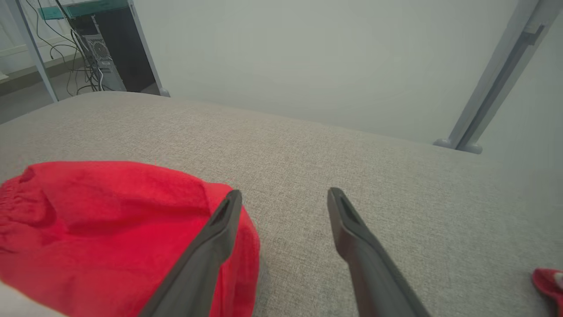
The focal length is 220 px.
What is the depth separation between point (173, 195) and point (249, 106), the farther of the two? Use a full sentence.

Compared with point (173, 195), point (249, 106) is farther from the lens by 22.1 in.

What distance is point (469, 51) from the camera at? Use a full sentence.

From where the picture was taken, point (469, 51) is about 16.5 in away.

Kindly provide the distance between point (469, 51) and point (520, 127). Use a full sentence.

The 3D distance between point (469, 51) and point (520, 127) comes to 8.7 in.

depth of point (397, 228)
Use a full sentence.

The depth of point (397, 228) is 7.4 in.

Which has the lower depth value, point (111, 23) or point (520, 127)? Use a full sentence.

Between point (111, 23) and point (520, 127), the lens is nearest to point (520, 127).

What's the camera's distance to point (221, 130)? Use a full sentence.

Looking through the camera, point (221, 130) is about 12.4 in away.

